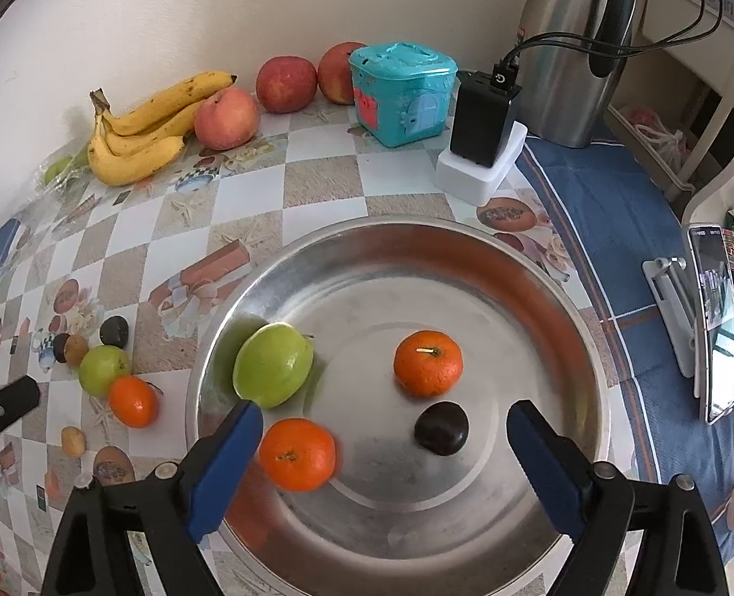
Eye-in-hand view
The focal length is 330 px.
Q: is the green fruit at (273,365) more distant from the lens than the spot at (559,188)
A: No
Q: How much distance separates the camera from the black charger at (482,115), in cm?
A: 18.9 cm
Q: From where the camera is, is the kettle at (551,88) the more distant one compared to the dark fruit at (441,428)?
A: Yes
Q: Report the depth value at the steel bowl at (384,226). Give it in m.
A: 0.198 m
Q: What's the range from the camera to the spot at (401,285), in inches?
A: 8.3 in
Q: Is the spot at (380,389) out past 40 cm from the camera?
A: No
